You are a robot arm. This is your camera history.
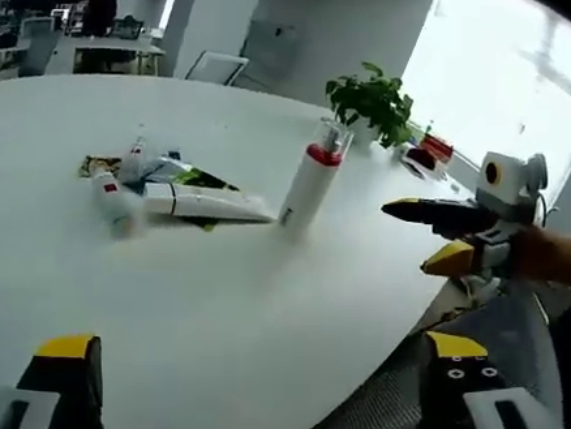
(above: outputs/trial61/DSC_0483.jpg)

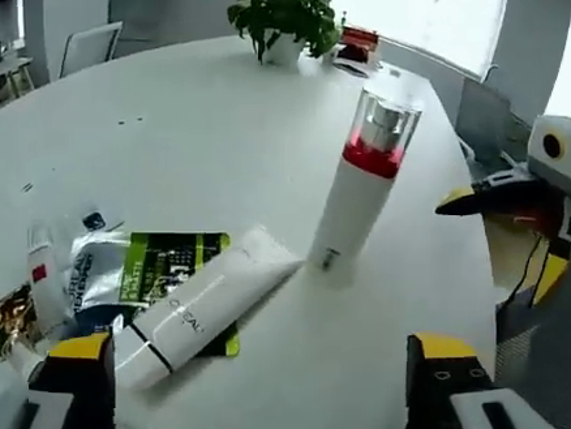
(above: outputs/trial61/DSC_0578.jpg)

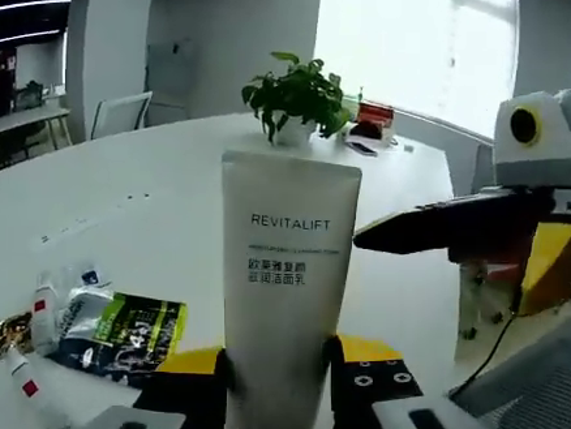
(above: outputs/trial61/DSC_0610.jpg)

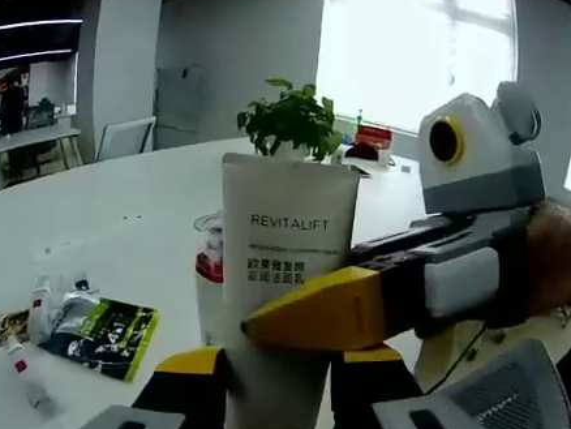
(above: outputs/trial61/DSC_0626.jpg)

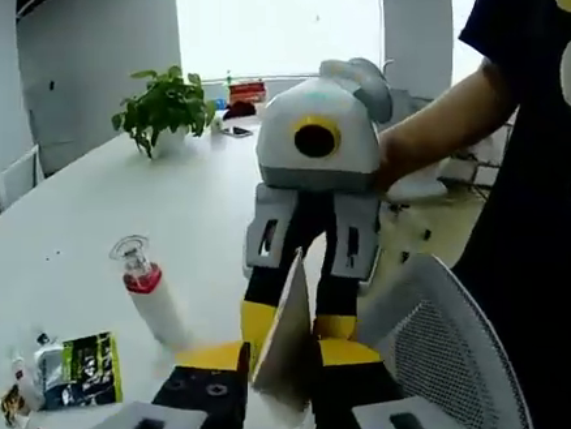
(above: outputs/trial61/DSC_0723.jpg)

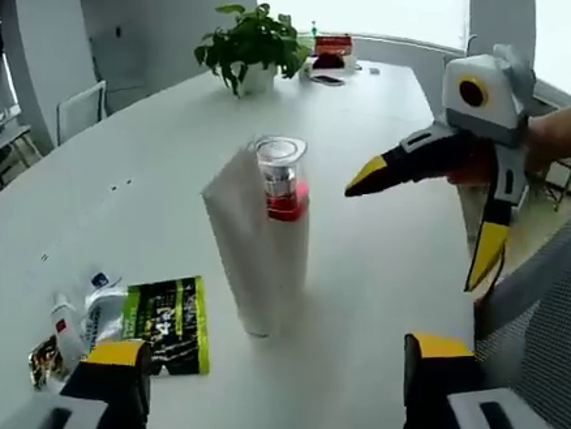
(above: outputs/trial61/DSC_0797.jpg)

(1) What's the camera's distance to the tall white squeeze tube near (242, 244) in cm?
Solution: Approximately 14.4 centimeters.
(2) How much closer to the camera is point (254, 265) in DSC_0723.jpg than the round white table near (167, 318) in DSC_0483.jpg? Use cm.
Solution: 5.7 centimeters.
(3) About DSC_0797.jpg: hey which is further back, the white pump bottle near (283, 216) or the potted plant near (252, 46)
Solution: The potted plant.
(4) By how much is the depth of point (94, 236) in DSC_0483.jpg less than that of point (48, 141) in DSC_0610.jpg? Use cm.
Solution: 202.0 centimeters.
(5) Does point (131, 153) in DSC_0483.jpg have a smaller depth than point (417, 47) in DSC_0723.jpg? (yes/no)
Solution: Yes.
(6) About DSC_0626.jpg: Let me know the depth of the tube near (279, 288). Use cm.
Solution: Approximately 9.8 centimeters.
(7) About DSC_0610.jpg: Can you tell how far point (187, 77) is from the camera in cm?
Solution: Approximately 288.5 centimeters.
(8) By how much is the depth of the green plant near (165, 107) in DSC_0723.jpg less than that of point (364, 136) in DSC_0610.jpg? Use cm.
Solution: 57.7 centimeters.
